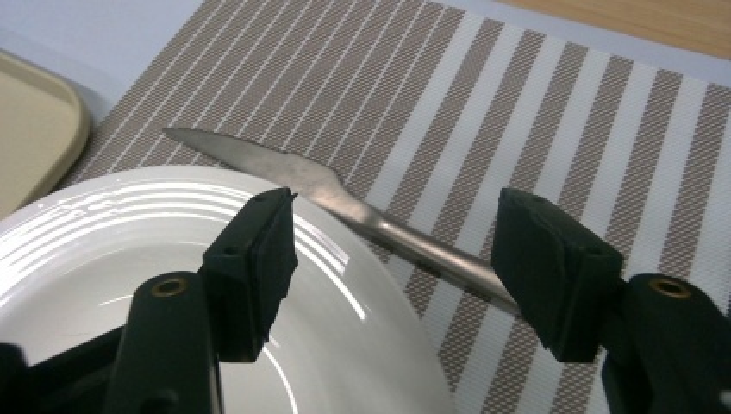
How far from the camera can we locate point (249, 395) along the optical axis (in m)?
0.143

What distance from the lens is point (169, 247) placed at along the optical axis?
0.477ft

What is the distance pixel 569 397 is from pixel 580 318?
0.093m

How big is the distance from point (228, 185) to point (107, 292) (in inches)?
2.66

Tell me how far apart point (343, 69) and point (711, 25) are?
0.713 feet

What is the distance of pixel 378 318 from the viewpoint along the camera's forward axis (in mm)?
122

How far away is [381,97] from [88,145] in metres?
0.157

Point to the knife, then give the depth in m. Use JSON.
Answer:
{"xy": [259, 159], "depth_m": 0.184}

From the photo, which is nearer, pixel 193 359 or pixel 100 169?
pixel 193 359

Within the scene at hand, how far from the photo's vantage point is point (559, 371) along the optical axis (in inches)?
5.63

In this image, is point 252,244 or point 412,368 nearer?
point 252,244

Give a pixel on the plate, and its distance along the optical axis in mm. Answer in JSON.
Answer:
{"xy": [130, 233], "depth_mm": 145}

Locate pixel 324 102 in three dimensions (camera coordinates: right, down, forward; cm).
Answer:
(-2.1, -5.4, 19.5)

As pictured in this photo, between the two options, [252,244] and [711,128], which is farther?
[711,128]

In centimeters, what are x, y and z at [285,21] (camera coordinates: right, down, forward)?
(-4.6, -10.8, 21.8)

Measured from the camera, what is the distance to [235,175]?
0.144 metres

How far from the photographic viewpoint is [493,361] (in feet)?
0.479

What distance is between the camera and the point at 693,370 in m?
0.049

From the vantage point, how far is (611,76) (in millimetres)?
186
